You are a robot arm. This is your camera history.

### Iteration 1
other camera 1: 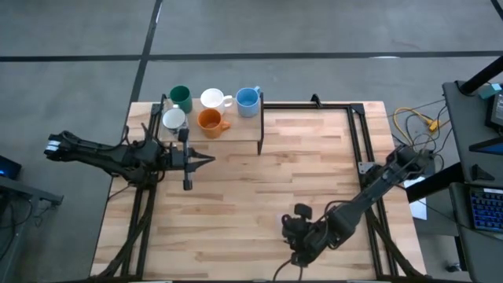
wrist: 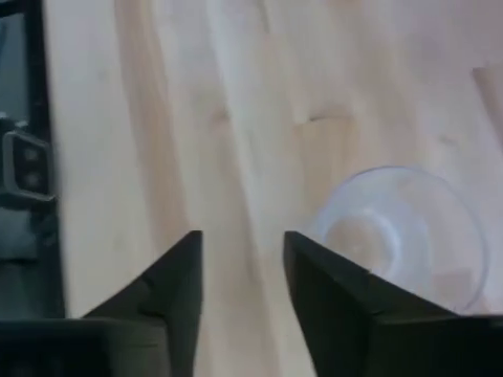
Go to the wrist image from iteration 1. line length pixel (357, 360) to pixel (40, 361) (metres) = 0.056

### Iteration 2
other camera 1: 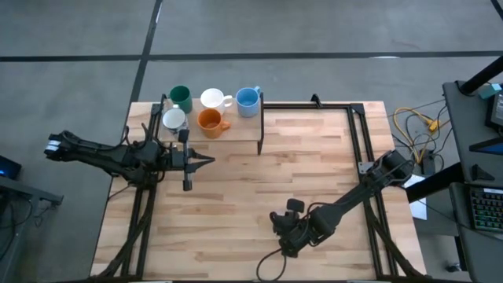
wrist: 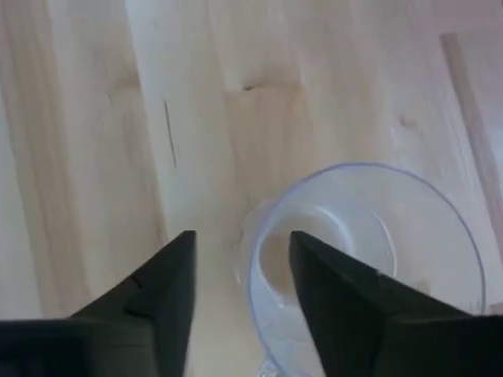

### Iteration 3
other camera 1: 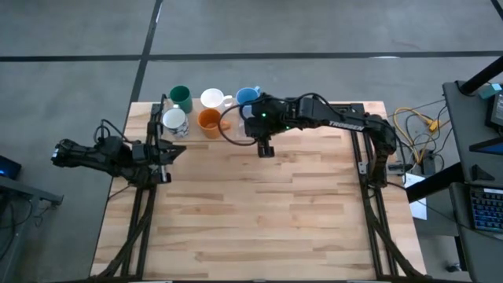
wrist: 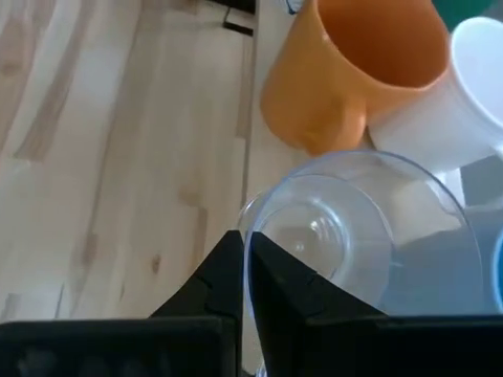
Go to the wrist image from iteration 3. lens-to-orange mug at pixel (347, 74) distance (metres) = 0.177
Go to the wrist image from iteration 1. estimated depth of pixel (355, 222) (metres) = 0.236
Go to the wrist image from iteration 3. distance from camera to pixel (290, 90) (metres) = 0.217
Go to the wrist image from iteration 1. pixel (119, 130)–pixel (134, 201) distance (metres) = 0.059
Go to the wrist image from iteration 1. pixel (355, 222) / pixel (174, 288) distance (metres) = 0.189
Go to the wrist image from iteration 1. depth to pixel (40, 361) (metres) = 0.034
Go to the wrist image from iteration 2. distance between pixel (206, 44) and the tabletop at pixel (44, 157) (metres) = 0.109
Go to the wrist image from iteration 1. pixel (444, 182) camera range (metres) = 0.242
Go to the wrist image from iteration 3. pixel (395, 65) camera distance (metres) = 0.222
